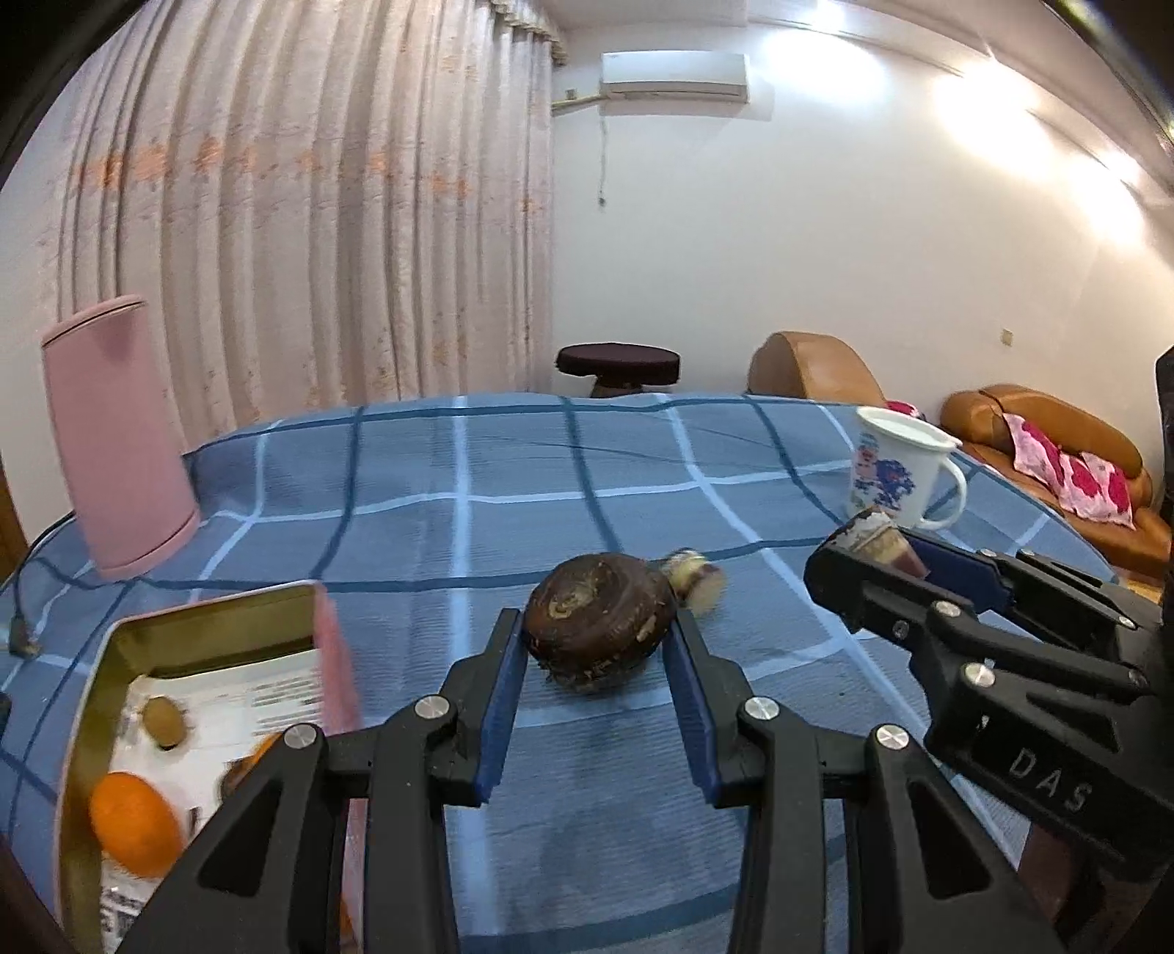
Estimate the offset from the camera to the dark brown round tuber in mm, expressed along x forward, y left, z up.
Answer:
(105, -2, -25)
